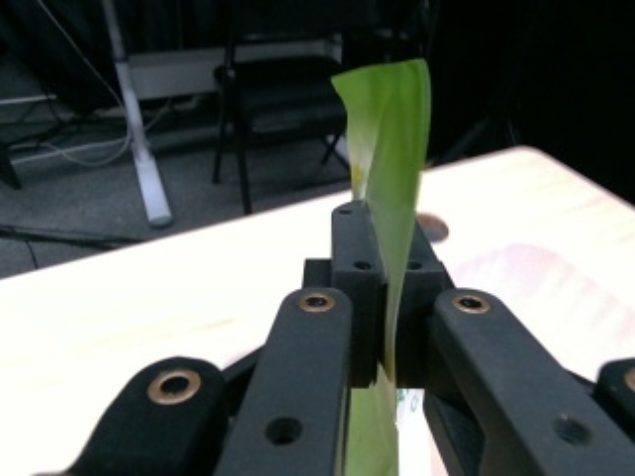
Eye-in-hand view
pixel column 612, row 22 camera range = 90.0 centimetres
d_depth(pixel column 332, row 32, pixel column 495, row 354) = 95.0 centimetres
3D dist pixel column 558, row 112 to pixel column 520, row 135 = 14.8 centimetres
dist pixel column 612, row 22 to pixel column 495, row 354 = 114.8 centimetres
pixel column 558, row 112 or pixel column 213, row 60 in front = Pixel column 558, row 112
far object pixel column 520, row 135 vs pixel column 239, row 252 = Pixel column 520, row 135
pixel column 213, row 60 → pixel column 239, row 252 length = 130.6 centimetres
